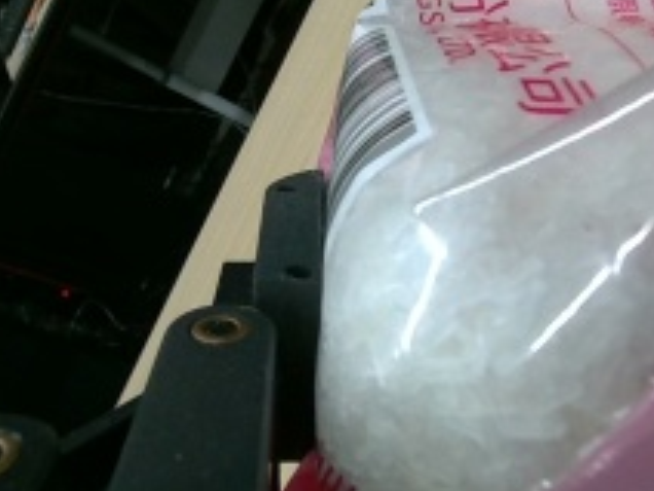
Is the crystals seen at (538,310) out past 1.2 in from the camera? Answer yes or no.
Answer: yes
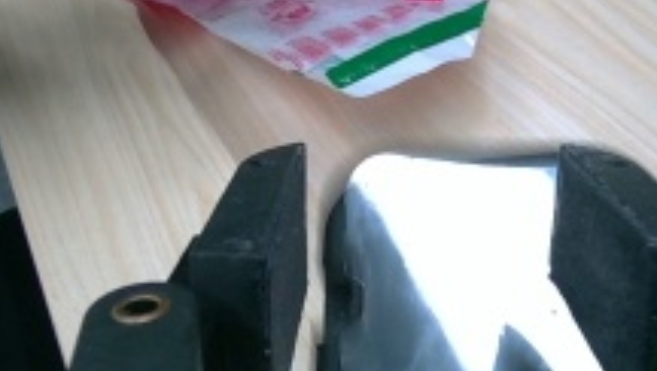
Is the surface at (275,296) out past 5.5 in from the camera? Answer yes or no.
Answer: no
